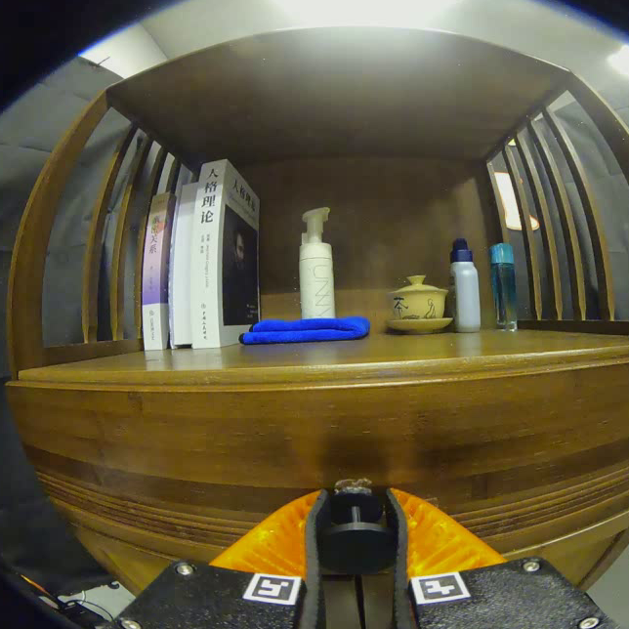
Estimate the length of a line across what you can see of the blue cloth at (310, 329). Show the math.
Physical size ≈ 14.2 cm
Opposite edges: (243, 333), (369, 327)
Apparent size = √((369 − 243)² + (333 − 327)²) = 126 px
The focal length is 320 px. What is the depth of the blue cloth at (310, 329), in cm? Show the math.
Distance = focal length × physical size ÷ apparent size = 320 × 14.2 ÷ 126 = 36.1 cm
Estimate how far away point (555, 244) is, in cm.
32.6
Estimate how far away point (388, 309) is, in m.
0.496
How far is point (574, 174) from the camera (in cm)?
22.9
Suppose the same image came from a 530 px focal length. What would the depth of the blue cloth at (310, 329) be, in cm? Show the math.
Distance = focal length × physical size ÷ apparent size = 530 × 14.2 ÷ 126 = 59.7 cm
